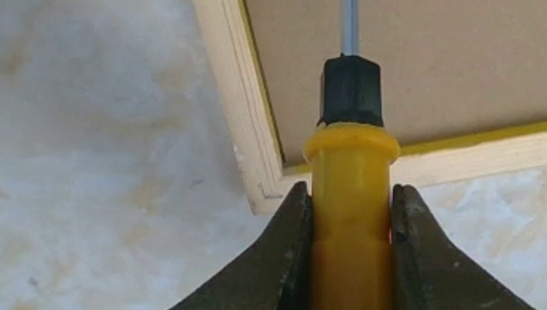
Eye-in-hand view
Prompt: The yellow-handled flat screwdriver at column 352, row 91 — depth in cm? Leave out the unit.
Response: 13.6

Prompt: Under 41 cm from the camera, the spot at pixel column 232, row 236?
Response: yes

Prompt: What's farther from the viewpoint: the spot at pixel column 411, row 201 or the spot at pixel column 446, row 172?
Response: spot at pixel column 446, row 172

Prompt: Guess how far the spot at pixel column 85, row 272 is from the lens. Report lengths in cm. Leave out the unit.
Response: 31.0

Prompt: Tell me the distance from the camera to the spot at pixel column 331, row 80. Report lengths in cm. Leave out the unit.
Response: 13.9

